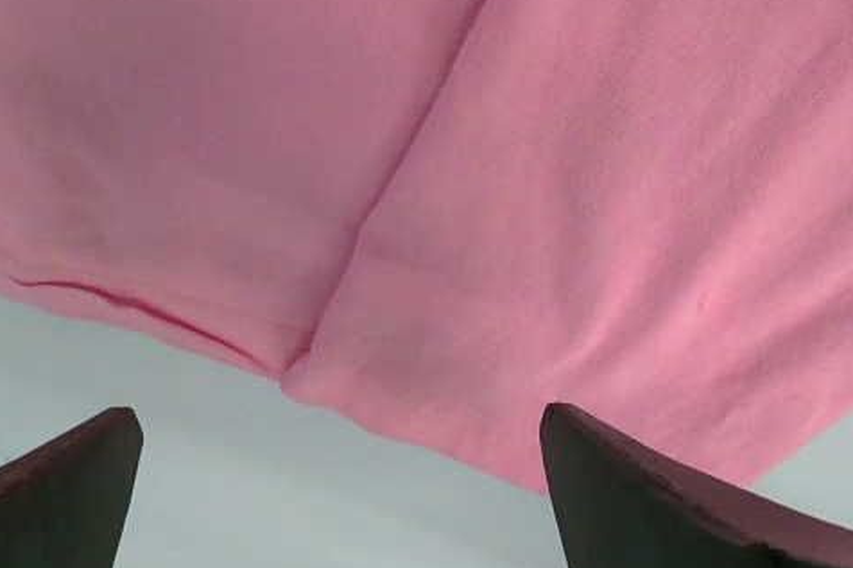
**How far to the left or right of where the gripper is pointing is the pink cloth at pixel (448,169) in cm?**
2.4 cm right

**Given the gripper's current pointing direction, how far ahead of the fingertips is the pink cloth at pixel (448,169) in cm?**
4.1 cm

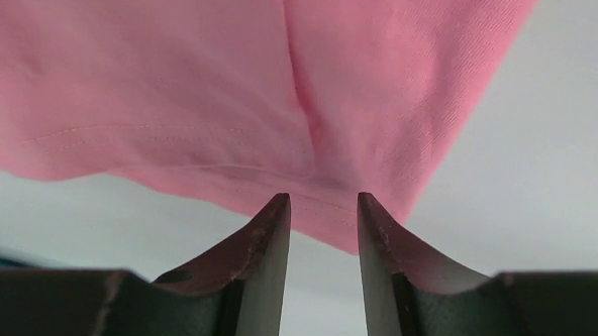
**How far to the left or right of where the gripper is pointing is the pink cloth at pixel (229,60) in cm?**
2.7 cm left

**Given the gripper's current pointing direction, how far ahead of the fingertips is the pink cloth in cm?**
1.6 cm

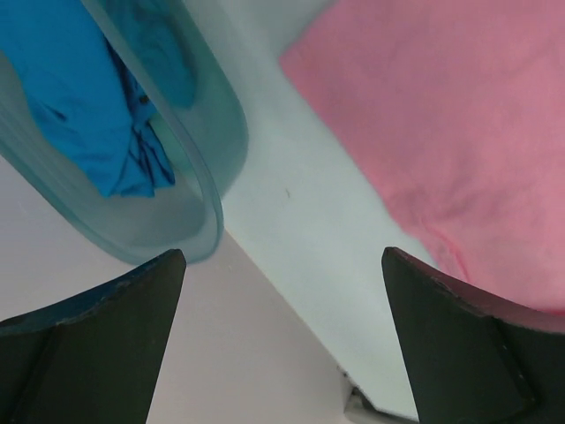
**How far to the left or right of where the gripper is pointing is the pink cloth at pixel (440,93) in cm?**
7.4 cm right

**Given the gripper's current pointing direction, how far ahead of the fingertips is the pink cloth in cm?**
6.2 cm

